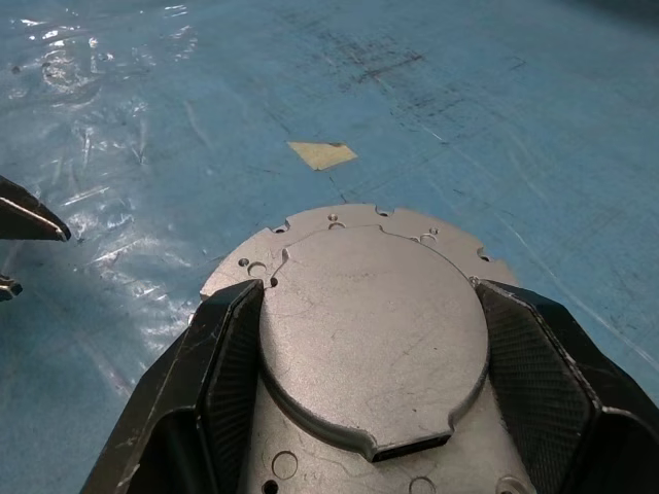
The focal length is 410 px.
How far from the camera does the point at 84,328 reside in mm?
145

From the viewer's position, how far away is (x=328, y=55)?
0.273m

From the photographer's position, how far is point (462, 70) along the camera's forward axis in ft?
0.849

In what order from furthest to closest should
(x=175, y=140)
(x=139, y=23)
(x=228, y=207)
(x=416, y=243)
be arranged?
(x=139, y=23) > (x=175, y=140) > (x=228, y=207) > (x=416, y=243)

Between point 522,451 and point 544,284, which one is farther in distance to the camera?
point 544,284

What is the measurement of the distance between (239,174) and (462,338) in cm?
13.9

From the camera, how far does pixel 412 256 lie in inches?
4.20

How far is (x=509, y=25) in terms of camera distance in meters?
0.306

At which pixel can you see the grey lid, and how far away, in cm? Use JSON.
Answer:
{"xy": [372, 328], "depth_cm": 9.2}

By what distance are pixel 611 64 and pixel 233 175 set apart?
25.5 cm

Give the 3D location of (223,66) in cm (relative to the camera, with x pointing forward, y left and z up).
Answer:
(26.3, 6.6, 12.0)

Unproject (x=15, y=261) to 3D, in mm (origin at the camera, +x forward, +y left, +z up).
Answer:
(164, 126, -5)

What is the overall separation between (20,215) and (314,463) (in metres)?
0.111

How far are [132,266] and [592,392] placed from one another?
0.155 m

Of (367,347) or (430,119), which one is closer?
(367,347)

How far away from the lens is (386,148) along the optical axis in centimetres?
20.8

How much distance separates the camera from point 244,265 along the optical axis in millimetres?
115

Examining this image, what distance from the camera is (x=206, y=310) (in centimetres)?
8.3
